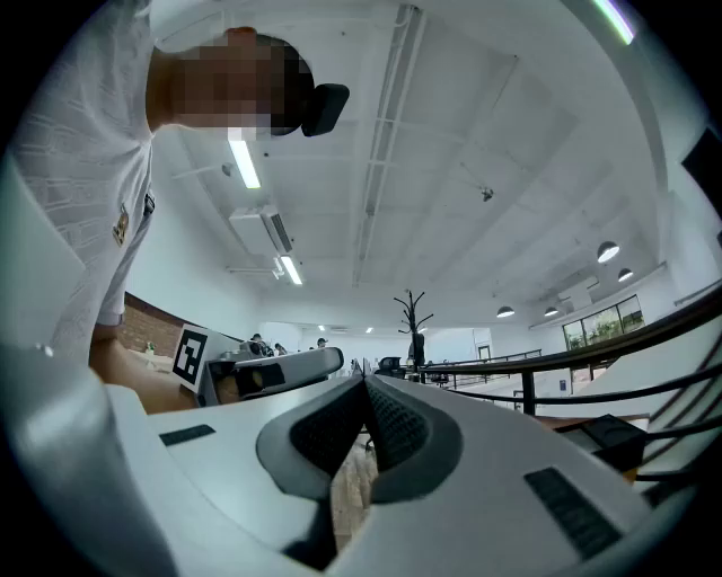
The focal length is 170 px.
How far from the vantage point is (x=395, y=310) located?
17.643 feet

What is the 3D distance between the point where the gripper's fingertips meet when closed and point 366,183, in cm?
282.2

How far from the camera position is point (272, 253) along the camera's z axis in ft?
9.75

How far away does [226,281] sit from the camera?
3.60 meters

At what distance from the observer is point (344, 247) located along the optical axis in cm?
391.2

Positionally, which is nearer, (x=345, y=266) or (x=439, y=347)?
(x=345, y=266)

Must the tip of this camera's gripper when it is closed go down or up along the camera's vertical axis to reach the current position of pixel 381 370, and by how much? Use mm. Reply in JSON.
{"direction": "down", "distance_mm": 1032}

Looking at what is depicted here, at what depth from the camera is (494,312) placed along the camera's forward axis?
5376mm

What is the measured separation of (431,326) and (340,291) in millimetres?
3189

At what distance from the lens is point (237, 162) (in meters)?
1.42

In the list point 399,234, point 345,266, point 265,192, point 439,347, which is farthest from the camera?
point 439,347

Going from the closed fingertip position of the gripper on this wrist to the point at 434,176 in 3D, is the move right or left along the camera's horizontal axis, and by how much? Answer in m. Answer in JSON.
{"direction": "right", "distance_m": 1.190}

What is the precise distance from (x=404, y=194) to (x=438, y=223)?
1.06 m

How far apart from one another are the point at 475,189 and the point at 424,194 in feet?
3.19

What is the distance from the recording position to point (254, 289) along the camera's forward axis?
15.967 ft

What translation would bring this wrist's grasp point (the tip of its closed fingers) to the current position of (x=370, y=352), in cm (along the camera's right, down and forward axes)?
(24.7, 214.5, 562.5)

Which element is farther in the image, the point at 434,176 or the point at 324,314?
the point at 324,314

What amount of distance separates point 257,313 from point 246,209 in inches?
152.17

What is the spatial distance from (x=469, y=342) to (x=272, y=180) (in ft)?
23.73

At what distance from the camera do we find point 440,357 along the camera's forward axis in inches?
214.61

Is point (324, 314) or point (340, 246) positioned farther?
point (324, 314)

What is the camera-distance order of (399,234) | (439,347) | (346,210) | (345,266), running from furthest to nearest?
(439,347)
(345,266)
(399,234)
(346,210)

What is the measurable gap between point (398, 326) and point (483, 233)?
11.600 ft

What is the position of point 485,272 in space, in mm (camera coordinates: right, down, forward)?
(3804, -539, 4639)

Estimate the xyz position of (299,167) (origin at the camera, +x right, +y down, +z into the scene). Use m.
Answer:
(-0.973, -1.855, 2.167)

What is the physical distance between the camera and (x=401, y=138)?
1.90 m

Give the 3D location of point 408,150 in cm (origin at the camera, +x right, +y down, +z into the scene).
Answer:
(66.8, -205.9, 206.1)
